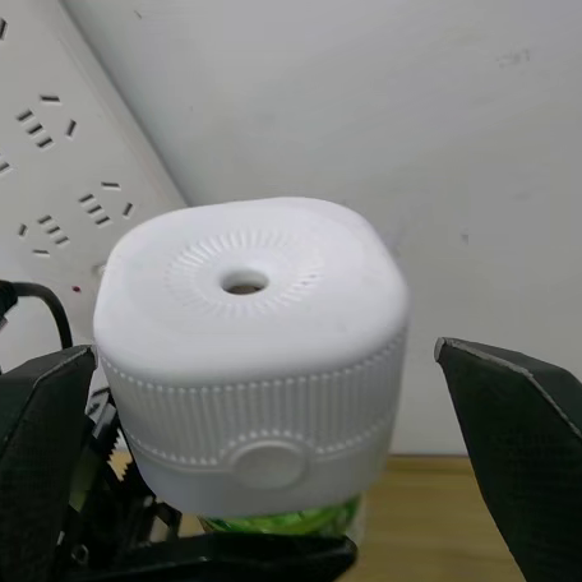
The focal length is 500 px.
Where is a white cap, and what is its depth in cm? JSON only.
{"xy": [250, 322], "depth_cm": 8.0}
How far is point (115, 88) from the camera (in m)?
0.21
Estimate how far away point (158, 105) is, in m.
0.21
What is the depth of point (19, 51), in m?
0.17
